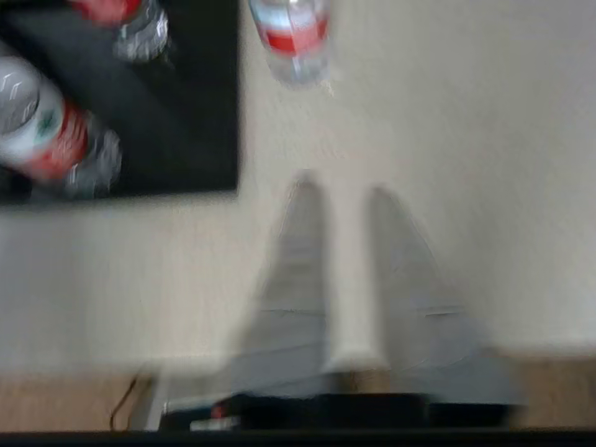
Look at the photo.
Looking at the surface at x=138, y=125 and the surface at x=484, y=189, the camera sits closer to the surface at x=484, y=189.
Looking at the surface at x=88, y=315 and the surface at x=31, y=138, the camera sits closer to the surface at x=31, y=138.
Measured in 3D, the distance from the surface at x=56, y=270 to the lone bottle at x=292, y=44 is 30.2 cm.
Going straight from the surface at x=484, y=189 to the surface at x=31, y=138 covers 36.8 cm.
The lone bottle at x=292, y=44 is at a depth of 33.2 cm.
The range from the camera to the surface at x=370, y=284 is 34.4 cm.
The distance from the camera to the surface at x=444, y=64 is 37.8 cm.
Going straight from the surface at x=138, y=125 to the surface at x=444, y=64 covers 31.0 cm.
